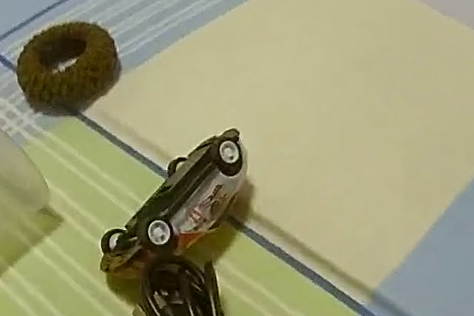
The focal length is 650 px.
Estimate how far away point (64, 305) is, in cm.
21.1
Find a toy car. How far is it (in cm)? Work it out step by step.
Position in the image: (189, 203)
Edges: (105, 272), (243, 150)
Size in the image = sqrt((243 - 105)^2 + (272 - 150)^2) = 184 px
True size ≈ 6.3 cm
Depth = focal length * true size / size in the image = 650 * 6.3 / 184 = 22.3 cm
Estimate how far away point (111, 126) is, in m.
0.262
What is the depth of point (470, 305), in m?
0.208
